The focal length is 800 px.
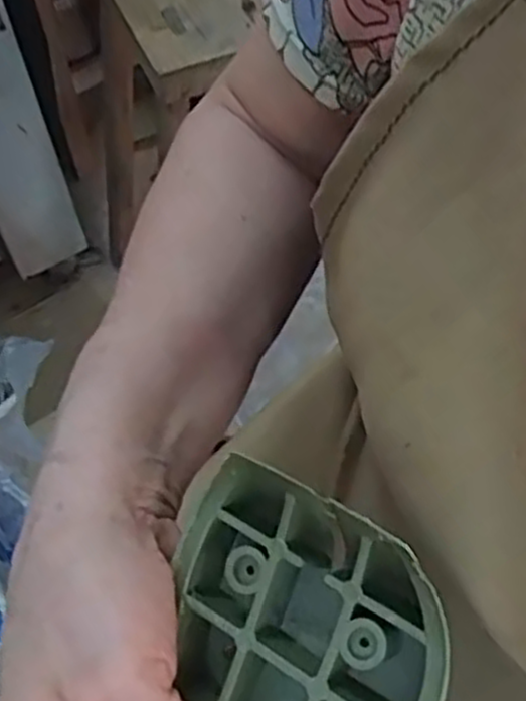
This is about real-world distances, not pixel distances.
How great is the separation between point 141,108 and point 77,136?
0.35 meters

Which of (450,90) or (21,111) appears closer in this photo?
(450,90)

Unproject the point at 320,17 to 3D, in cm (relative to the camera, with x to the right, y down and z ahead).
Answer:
(2.1, -11.9, 29.6)

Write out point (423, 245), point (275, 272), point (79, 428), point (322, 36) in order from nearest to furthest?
1. point (423, 245)
2. point (79, 428)
3. point (322, 36)
4. point (275, 272)

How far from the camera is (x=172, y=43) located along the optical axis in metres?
0.79

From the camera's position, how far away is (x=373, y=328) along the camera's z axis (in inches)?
9.49

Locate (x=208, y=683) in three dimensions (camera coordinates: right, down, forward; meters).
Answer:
(-0.017, 0.101, 0.235)

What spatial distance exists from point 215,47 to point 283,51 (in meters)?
0.50

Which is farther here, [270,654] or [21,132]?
[21,132]

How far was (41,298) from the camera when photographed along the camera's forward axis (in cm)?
128.0

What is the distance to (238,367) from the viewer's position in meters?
0.31

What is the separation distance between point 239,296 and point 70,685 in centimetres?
16.4

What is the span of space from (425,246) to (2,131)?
0.95 meters

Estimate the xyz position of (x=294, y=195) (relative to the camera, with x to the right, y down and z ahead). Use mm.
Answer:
(13, -65, 343)

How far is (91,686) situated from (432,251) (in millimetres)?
142

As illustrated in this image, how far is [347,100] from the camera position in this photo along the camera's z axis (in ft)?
1.01

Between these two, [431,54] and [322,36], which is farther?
[322,36]

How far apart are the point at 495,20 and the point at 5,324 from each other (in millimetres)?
1121

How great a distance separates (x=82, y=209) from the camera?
4.358ft

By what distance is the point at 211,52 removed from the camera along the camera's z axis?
77.3 centimetres

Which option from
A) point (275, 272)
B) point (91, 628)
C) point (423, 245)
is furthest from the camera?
point (275, 272)

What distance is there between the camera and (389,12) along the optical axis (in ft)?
0.90

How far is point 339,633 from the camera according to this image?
20.9 cm
